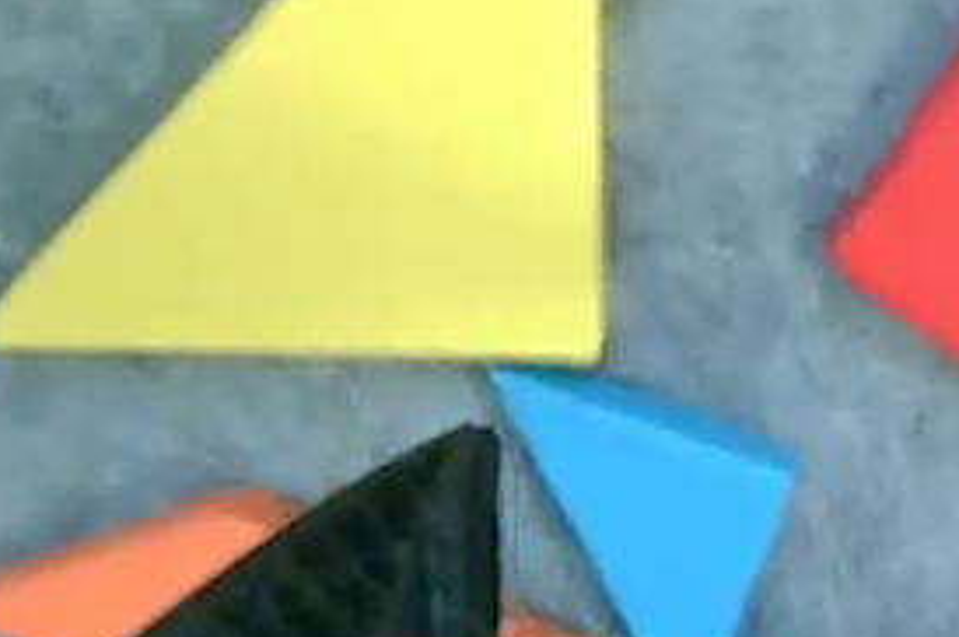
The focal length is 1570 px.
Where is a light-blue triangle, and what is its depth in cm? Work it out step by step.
Location: (656, 526)
Edge pixels: (587, 555), (770, 452)
Apparent span = sqrt((770 - 587)^2 + (555 - 452)^2) = 210 px
Real span: about 2.3 cm
Distance = focal length * real span / apparent span = 1570 * 2.3 / 210 = 17.2 cm
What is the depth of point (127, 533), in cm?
17.8
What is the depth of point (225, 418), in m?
0.181
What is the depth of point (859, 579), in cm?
17.9
